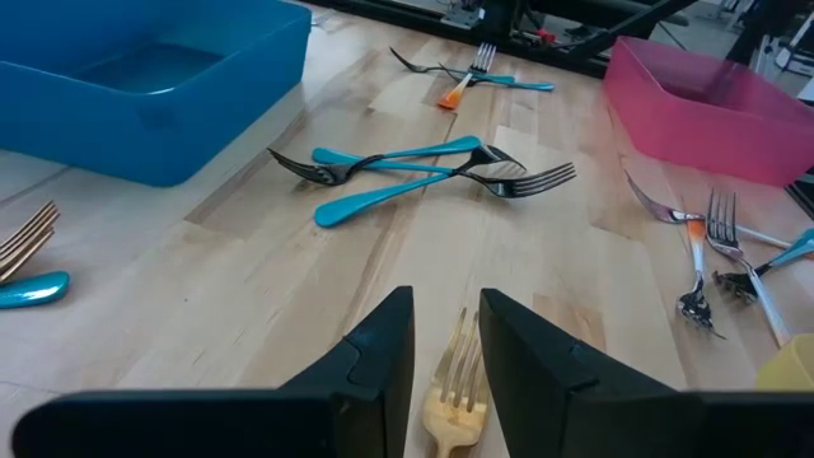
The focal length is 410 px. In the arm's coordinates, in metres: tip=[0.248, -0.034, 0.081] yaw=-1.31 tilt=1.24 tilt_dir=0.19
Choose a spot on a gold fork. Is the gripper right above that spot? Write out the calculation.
Gold fork: at (454, 381)
Where the gripper would land: (389, 456)
Gap right in the image ≈ 0.030 m
Gap up in the image ≈ 0.036 m
Image right, in the arm's axes = (cos(yaw), sin(yaw)) = (cos(-1.31), sin(-1.31)) = (0.258, -0.966)
Image up, in the arm's axes = (-sin(yaw), cos(yaw)) = (0.966, 0.258)
Move = gap right × image right + gap up × image up = 0.030 × (0.258, -0.966) + 0.036 × (0.966, 0.258) = (0.043, -0.020) m
Target = tip + move = (0.248, -0.034) + (0.043, -0.020) = (0.291, -0.054) m
Distance to move = √(0.043² + (-0.020)²) = 0.047 m
Lined up (within 0.02 m)? 0.047 ≥ 0.02, so no
